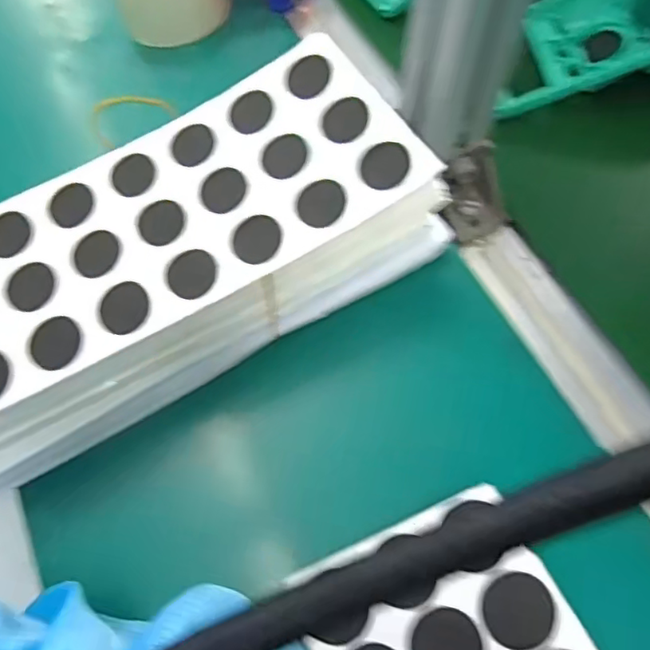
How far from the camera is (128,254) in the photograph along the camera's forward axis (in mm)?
296

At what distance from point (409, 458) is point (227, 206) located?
17.8 centimetres

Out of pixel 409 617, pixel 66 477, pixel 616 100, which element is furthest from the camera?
pixel 616 100

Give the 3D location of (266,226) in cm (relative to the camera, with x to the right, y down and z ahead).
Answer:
(-3.1, -5.0, 30.5)

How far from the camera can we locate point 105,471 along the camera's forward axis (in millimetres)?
330

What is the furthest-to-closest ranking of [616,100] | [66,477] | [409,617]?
[616,100], [66,477], [409,617]

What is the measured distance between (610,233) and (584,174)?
49 mm

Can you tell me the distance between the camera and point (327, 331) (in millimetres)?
357

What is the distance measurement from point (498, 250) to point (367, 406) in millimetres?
127

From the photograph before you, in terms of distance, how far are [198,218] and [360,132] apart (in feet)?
0.318

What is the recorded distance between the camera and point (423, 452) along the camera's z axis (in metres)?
0.352

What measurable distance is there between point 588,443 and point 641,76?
0.921 feet

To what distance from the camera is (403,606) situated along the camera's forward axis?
0.924 feet

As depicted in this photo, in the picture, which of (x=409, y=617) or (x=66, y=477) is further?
(x=66, y=477)

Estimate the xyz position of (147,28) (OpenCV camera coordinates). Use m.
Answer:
(-0.141, -0.234, 0.470)

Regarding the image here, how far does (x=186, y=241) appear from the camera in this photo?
30.1 centimetres

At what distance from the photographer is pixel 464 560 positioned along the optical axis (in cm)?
29.0

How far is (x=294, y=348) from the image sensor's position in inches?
13.93

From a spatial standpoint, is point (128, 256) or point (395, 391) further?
point (395, 391)

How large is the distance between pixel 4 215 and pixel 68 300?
0.069 m

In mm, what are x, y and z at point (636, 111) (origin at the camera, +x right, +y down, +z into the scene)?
(215, -148, 466)

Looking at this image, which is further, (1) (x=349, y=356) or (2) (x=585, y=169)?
(2) (x=585, y=169)

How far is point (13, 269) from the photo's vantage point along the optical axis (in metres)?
0.292
